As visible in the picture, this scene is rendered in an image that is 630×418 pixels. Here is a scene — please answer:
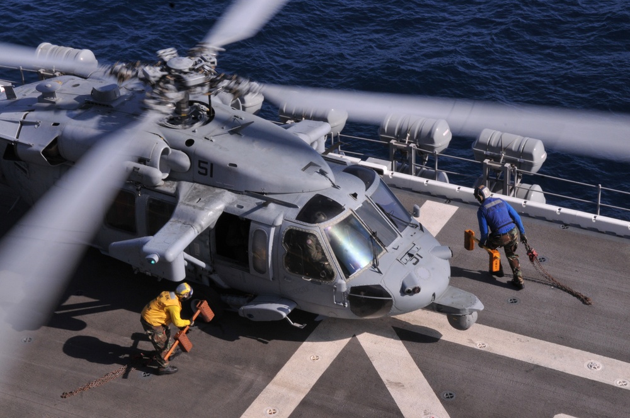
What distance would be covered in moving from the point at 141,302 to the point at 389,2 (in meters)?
32.5

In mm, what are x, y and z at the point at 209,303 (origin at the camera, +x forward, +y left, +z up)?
(16531, 2443, -2195)

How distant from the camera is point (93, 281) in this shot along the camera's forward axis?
17.9 m

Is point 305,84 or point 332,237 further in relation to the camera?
point 305,84

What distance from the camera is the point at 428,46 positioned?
39.9m

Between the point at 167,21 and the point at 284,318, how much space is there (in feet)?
103

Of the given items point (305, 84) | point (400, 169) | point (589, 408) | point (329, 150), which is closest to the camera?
point (589, 408)

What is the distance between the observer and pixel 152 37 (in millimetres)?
40750

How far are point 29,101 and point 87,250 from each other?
4.08m

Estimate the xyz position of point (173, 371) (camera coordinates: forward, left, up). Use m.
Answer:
(15.14, 3.00, -3.44)

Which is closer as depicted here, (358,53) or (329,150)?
(329,150)

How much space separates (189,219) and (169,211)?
3.31 ft

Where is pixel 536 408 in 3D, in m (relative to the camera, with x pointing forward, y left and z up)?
(14.04, -4.35, -3.92)

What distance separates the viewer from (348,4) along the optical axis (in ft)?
146

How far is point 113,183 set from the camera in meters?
16.1

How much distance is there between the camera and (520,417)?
13.9 meters

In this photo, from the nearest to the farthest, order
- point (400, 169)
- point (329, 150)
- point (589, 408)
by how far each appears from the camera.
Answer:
point (589, 408), point (329, 150), point (400, 169)

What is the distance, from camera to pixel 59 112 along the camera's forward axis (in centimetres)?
1703

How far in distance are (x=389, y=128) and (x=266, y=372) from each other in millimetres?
9661

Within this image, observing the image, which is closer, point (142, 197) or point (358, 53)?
point (142, 197)

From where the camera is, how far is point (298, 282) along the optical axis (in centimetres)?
1513

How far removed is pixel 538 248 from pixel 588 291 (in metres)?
1.97

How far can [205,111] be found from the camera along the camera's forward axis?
1688 cm
